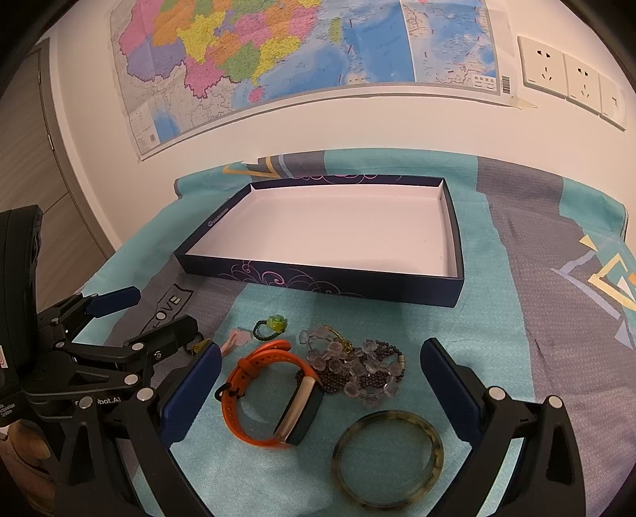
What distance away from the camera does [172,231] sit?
386 mm

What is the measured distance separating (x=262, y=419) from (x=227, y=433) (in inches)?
1.08

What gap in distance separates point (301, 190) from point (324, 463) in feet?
1.110

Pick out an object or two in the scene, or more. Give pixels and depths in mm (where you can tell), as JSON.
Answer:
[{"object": "green ring", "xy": [272, 326]}, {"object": "shallow dark blue box", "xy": [318, 278], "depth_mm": 195}, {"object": "orange wristband", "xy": [258, 392], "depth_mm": 151}, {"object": "clear bead bracelet", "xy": [354, 366]}, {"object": "dark bangle", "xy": [388, 459]}]

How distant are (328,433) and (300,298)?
11.6 cm

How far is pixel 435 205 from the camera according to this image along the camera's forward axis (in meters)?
0.276

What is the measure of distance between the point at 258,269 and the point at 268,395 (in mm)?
110

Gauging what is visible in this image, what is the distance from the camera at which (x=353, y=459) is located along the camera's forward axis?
0.109m

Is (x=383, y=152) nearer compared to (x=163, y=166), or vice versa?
(x=383, y=152)

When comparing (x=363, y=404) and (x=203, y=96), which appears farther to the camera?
(x=203, y=96)

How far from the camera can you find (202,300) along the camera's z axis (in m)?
0.233

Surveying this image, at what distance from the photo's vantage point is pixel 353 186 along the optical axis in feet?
1.050

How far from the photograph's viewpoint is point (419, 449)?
104 mm

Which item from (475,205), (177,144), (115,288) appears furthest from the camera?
(177,144)

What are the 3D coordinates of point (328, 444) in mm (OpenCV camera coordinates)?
(5, 99, 118)

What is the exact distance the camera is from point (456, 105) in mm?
256

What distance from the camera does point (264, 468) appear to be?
0.111 m

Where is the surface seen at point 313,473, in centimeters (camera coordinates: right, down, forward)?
(-0.4, 11.4, 10.6)
